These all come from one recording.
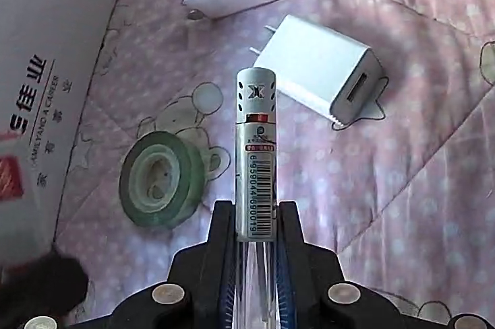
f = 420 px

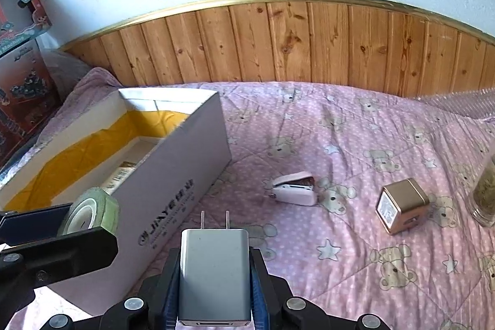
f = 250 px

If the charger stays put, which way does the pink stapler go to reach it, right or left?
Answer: left
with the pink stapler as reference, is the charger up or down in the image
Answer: down
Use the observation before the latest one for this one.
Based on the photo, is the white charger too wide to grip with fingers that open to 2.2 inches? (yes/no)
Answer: no
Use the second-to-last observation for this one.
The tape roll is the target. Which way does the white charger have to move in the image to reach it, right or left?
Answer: left
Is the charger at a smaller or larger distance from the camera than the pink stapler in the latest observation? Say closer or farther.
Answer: closer
